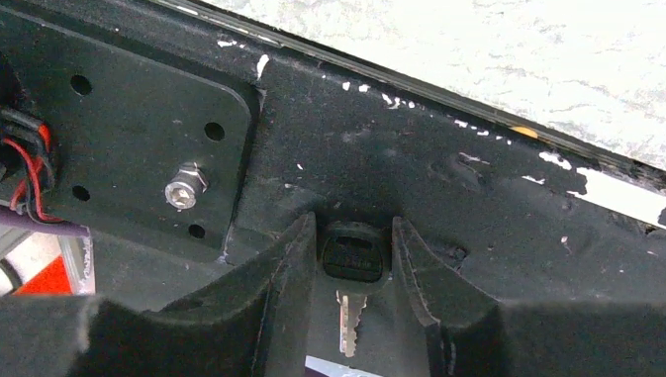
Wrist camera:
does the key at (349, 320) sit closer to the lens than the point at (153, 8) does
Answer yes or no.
No.
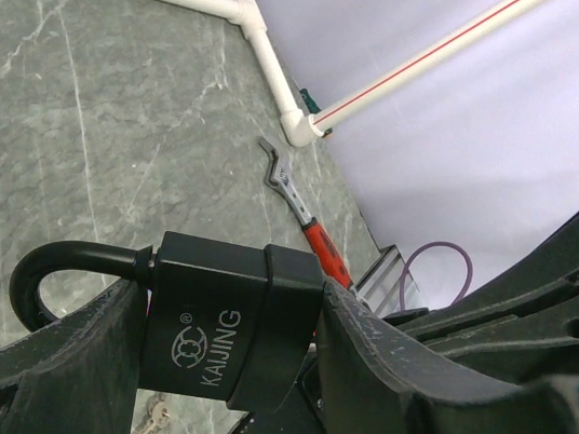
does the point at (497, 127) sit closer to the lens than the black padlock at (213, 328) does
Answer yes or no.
No.
